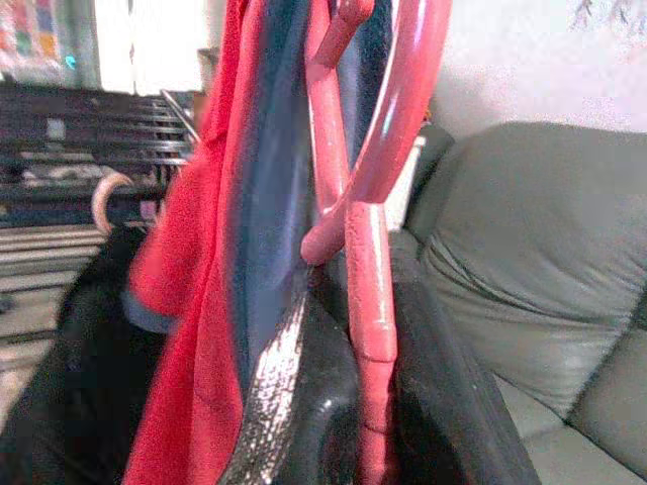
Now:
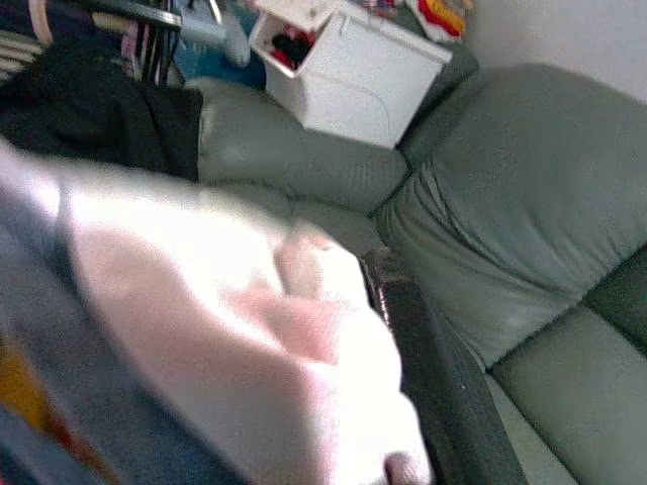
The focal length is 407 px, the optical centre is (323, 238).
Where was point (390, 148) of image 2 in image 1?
[398, 229]
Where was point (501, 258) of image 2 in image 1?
[534, 302]
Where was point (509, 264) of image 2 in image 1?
[543, 306]
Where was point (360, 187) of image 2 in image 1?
hidden
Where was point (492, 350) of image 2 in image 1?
[561, 398]
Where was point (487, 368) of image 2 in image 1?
[563, 419]
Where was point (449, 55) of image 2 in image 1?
[423, 138]
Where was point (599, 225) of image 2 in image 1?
[615, 246]
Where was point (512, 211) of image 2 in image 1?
[527, 256]
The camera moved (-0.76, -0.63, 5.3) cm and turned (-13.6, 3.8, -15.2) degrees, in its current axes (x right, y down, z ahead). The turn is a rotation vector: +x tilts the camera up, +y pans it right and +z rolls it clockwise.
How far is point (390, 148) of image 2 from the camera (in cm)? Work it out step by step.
In image 1: (398, 229)
Lens distortion: small
Without the rotation = (398, 229) rotated by (13.6, -3.8, 15.2) degrees = (385, 149)
Disparity in x = 385 − 390 = -5 px, too small to triangulate
Estimated depth ≈ 108.6 cm
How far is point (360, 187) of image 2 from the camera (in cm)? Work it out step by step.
In image 1: hidden, so can't triangulate
Estimated depth ≈ 99.9 cm
